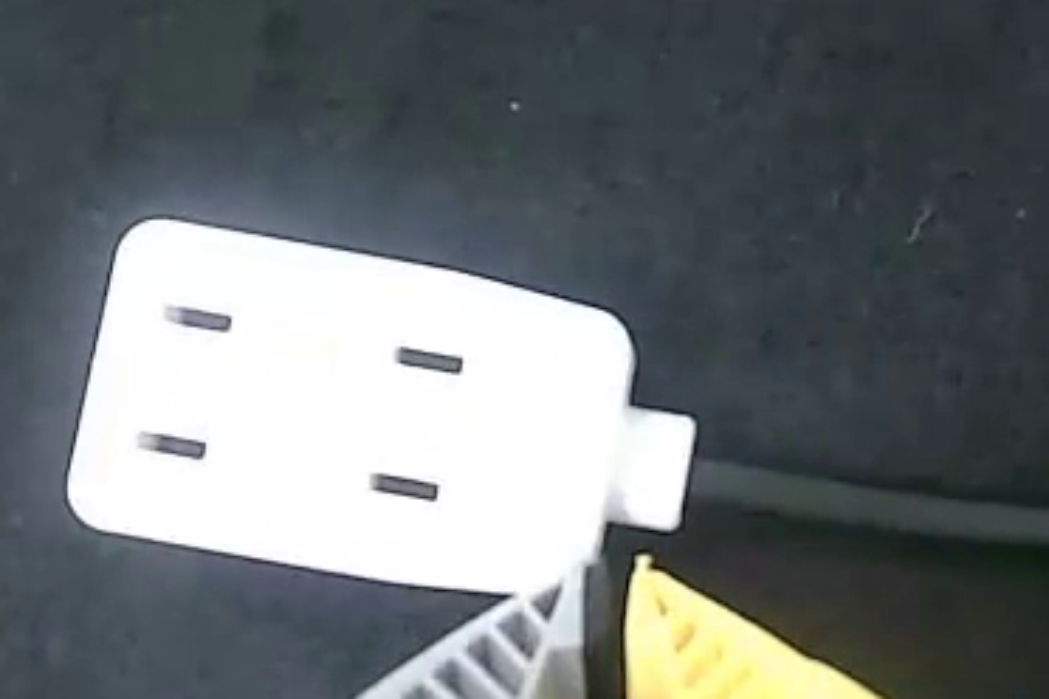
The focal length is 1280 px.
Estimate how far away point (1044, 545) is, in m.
0.13
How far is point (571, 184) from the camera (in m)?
0.14
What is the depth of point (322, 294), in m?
0.12
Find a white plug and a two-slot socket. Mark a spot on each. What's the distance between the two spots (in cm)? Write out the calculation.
White plug: pixel (308, 407), depth: about 12.3 cm
Two-slot socket: pixel (190, 317), depth: about 12.4 cm
Offset across the image: about 1.4 cm
Depth offset = 12.4 - 12.3 = 0.1 cm
Distance = sqrt(offset across the image^2 + depth offset^2) = sqrt(1.4^2 + 0.1^2) = 1.4 cm
